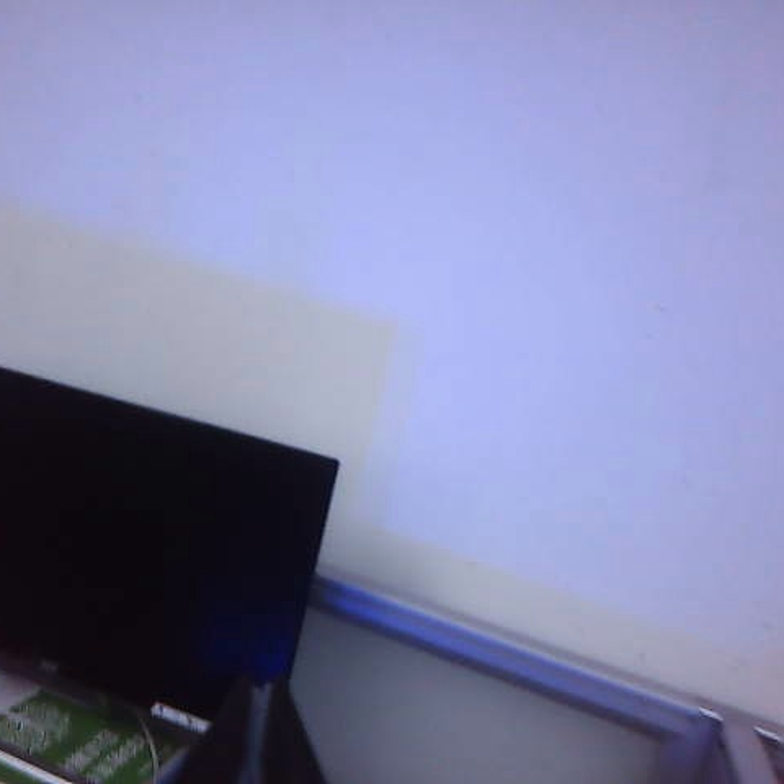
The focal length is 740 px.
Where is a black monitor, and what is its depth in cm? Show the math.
Position in the image: (93, 539)
Endpoints: (51, 662), (123, 402)
Size in pixels = sqrt((123 - 51)**2 + (662 - 402)**2) = 270 px
True size ~ 30.7 cm
Depth = focal length * true size / size in pixels = 740 * 30.7 / 270 = 84.1 cm
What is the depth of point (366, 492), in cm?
83.7
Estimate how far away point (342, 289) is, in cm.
82.2
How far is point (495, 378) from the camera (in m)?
0.783
